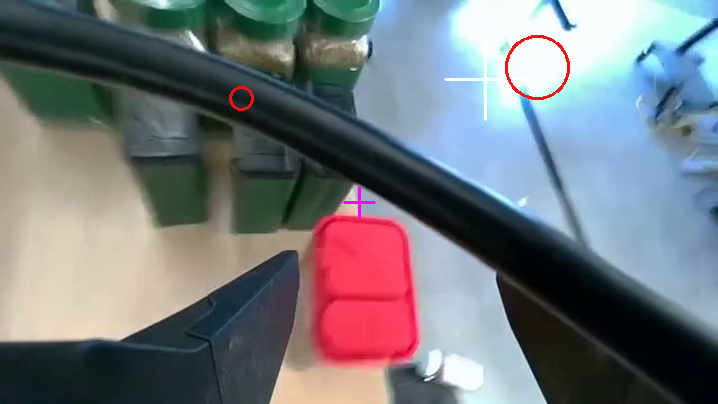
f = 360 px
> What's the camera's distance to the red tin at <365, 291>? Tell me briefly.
Looks like 150 mm.
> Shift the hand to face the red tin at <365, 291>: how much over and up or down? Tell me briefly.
Slide 10 mm left and 31 mm down.
